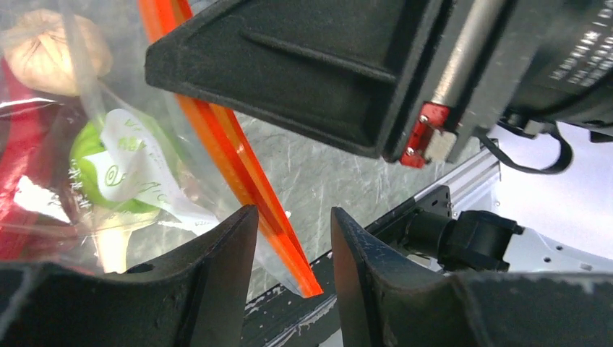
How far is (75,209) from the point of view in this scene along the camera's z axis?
0.773ft

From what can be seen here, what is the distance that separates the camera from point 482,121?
83 mm

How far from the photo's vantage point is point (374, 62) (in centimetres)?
9.5

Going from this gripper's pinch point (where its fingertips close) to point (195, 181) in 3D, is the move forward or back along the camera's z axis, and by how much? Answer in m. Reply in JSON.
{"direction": "forward", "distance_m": 0.142}

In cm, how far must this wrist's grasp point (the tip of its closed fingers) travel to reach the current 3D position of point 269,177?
19.0

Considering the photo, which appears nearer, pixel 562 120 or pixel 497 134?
pixel 562 120

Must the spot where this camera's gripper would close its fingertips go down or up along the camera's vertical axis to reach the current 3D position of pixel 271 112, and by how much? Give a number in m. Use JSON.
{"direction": "up", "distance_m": 0.038}

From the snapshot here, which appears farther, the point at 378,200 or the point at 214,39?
the point at 378,200

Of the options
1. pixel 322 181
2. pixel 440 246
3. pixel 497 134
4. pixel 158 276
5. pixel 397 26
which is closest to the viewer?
pixel 158 276

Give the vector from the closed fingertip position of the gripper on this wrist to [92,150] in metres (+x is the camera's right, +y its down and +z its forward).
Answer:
(-0.153, -0.036, 0.081)

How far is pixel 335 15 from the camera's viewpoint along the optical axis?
92 millimetres

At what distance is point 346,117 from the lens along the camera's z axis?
10.3cm

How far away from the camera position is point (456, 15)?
0.247ft

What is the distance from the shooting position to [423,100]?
8.5cm

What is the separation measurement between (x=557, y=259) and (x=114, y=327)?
42.4 centimetres

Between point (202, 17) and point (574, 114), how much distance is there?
0.407ft

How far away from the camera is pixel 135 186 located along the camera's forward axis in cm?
24.0

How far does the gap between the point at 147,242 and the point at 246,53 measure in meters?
0.236

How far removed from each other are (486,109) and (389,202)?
1.264 ft

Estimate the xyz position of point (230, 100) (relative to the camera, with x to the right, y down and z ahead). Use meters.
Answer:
(-0.024, -0.024, 0.102)

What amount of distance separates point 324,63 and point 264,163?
0.239 m

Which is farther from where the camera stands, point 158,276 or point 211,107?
point 211,107

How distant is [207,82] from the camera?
0.332ft

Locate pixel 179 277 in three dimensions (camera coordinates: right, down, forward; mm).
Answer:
(-27, 22, 66)

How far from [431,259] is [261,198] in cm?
37.8

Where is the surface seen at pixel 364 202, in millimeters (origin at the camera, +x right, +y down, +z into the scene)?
(81, 37, 427)

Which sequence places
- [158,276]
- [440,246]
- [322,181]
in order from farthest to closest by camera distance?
[440,246] > [322,181] > [158,276]
